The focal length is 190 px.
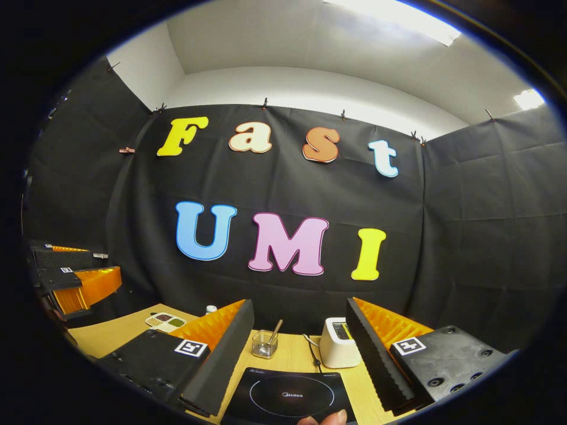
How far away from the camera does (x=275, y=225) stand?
0.961 m

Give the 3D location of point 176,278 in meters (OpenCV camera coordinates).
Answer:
(-0.597, 0.400, 0.863)

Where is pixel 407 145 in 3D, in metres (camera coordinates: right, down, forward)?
(0.919, -0.587, 1.126)

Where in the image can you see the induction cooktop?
(286,395)

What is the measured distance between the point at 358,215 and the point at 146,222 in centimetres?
117.4

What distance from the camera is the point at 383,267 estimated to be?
90.6 centimetres

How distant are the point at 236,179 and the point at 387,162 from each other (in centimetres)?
95.3

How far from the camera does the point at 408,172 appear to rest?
1.055 metres

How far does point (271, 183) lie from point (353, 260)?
2.104 feet

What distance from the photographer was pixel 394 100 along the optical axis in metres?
1.436

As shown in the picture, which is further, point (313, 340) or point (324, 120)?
point (324, 120)

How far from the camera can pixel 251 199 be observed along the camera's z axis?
99.6cm

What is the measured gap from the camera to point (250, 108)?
1145mm

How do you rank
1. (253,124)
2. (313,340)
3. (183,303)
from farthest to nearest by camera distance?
1. (253,124)
2. (183,303)
3. (313,340)

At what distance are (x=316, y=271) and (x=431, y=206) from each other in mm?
876

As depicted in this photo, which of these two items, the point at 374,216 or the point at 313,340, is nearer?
the point at 313,340

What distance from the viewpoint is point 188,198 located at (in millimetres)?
954

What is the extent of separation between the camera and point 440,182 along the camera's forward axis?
35.89 inches
